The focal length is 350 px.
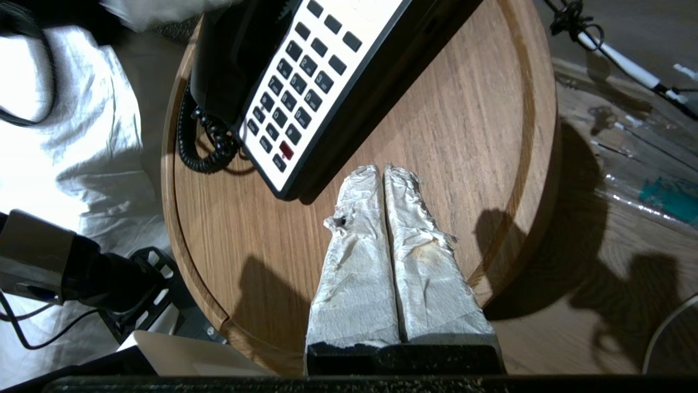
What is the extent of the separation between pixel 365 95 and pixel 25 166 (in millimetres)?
587

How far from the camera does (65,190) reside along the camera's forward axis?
0.552m

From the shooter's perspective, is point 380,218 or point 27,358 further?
point 27,358

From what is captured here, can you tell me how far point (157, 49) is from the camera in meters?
0.541

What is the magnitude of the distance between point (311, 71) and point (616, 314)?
2.377 ft

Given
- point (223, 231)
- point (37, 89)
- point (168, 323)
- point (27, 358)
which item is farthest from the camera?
point (27, 358)

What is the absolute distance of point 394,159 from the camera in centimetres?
25.6

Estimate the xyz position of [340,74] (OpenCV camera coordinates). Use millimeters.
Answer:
(-6, -83, 231)

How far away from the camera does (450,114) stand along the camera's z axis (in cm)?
23.5

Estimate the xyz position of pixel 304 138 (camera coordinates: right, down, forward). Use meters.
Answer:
(-0.033, -0.044, 0.253)

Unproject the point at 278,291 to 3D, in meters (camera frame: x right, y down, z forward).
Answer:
(-0.063, 0.081, 0.311)

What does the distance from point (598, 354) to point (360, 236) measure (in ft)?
2.611

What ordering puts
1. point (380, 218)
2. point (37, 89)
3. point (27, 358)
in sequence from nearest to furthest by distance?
point (380, 218) → point (37, 89) → point (27, 358)

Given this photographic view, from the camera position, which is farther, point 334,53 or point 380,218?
point 334,53

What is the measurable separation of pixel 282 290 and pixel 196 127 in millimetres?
216

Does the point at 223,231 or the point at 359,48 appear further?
the point at 223,231

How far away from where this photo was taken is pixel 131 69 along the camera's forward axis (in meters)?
0.520

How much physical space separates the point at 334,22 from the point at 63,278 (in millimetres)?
486

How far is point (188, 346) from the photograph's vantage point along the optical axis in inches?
14.09

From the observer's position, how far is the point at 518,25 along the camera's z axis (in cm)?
20.5

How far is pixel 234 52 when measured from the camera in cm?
26.5

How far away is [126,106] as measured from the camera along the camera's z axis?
1.718ft

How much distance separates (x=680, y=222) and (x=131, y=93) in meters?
0.912
